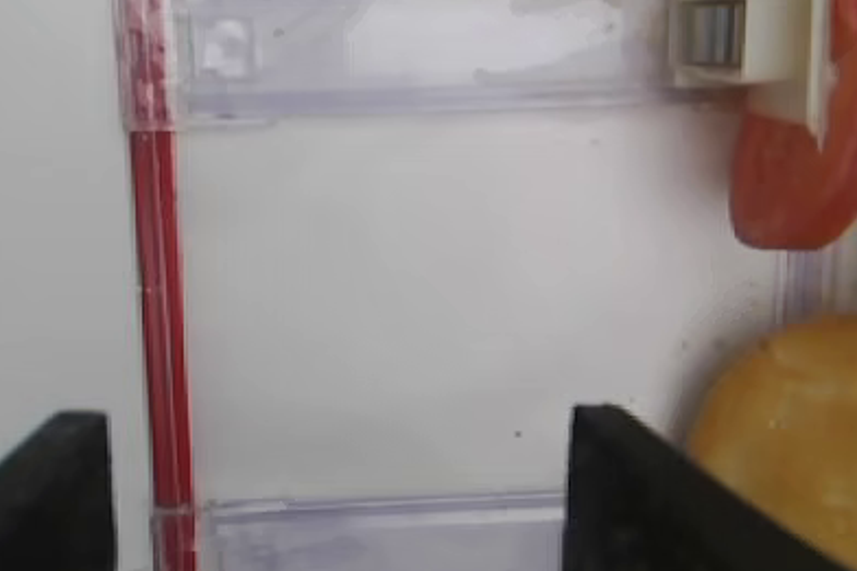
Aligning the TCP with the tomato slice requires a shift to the right.
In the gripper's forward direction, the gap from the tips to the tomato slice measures 0.110 m.
